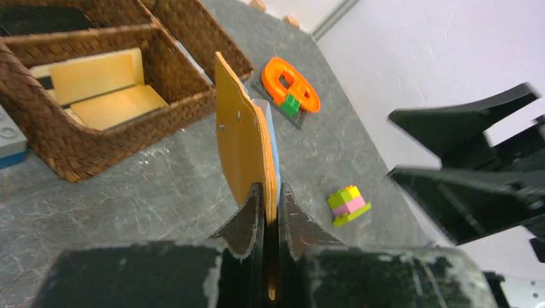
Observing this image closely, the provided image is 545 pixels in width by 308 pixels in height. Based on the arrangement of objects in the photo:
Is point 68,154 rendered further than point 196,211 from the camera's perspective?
No

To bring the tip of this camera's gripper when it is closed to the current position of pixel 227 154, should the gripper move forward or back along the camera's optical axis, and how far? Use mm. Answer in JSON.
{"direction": "forward", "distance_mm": 45}

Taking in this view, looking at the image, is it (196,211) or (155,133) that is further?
(196,211)

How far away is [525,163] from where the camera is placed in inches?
8.62

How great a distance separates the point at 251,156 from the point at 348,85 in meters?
0.795

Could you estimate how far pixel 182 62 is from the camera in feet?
1.040

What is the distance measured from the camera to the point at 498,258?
649 millimetres

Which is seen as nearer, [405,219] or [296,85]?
[296,85]

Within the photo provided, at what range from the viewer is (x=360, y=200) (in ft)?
1.675

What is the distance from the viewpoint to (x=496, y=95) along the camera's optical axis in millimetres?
264

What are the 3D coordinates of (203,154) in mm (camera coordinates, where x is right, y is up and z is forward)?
(-96, 0, 362)

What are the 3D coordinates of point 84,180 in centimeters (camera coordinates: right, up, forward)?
(-17.8, -2.4, 25.5)

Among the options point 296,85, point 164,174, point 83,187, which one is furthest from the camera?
point 296,85

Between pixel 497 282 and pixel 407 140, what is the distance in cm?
42.1

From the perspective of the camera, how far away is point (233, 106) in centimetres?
16.5

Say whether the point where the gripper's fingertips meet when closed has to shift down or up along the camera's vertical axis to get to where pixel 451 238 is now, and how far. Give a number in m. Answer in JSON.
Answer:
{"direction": "down", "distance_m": 0.048}

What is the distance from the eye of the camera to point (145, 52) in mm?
330

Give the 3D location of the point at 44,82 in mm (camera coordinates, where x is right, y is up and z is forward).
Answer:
(-200, 62, 236)

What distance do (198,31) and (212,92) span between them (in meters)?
0.156

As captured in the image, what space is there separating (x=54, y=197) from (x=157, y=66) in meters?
0.182

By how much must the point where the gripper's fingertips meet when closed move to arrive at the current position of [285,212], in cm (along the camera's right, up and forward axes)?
(0.5, -0.2, -5.0)

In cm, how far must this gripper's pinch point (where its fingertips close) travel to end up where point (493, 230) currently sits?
17.2

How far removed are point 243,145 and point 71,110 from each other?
0.210m

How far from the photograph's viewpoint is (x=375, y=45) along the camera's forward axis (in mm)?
806

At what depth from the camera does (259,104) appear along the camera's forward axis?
5.77 inches

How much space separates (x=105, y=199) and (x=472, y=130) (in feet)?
1.183

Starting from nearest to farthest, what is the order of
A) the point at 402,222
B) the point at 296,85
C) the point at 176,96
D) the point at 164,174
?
the point at 164,174, the point at 176,96, the point at 296,85, the point at 402,222
